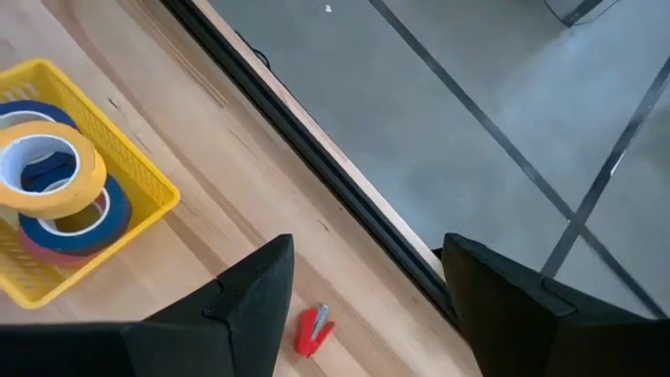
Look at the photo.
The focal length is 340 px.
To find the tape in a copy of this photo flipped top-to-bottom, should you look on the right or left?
left
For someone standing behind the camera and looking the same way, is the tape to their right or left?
left
